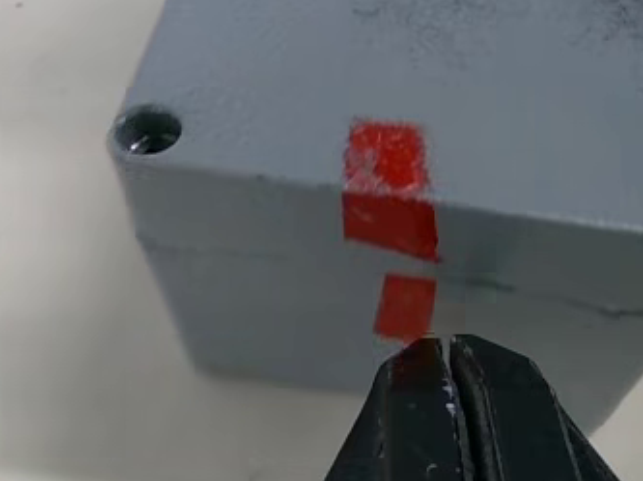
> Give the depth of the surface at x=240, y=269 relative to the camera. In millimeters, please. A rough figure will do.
104 mm
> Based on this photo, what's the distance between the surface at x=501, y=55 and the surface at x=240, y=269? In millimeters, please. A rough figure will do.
44 mm
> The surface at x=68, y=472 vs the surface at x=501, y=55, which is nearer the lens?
The surface at x=501, y=55
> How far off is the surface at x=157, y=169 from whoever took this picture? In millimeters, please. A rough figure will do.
87 mm
